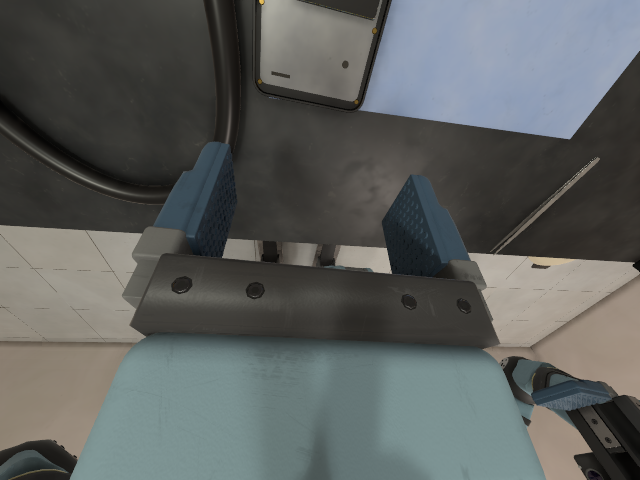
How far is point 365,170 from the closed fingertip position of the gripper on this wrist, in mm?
95

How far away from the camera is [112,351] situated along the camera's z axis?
1813 mm

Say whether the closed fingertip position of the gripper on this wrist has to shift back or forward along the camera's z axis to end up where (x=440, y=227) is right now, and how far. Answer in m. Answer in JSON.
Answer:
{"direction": "back", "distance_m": 0.029}

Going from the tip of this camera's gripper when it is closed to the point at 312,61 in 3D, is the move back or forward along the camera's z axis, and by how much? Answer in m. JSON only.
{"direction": "forward", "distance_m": 0.023}

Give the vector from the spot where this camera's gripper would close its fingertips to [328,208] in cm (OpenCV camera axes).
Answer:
(0.9, -0.3, 10.3)

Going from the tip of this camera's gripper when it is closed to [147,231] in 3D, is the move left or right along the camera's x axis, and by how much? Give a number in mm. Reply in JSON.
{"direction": "left", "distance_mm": 51}

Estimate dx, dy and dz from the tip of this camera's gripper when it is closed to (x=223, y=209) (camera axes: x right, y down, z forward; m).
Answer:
(-0.042, 0.014, -0.021)

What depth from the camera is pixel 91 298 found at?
1494 mm

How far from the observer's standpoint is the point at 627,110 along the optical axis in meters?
0.185

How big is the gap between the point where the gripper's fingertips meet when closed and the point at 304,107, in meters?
0.082

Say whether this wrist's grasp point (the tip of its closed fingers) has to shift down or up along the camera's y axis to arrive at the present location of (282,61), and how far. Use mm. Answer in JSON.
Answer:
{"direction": "up", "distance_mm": 85}

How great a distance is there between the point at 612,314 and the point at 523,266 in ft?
3.060

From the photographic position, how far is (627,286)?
1.640 m

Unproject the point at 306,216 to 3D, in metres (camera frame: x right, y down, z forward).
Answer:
(-0.013, -0.023, 0.237)

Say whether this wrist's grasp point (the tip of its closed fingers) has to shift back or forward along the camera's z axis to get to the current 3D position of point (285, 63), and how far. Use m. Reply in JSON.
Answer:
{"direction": "forward", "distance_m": 0.023}

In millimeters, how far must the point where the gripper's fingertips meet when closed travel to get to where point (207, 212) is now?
61

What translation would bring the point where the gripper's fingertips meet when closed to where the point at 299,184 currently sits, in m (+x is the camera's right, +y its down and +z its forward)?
(-0.017, -0.022, 0.085)

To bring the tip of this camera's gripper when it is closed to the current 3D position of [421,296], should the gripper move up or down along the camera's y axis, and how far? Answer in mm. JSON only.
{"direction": "down", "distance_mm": 44}

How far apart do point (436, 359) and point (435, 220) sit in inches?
2.35

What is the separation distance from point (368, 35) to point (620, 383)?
9.044ft
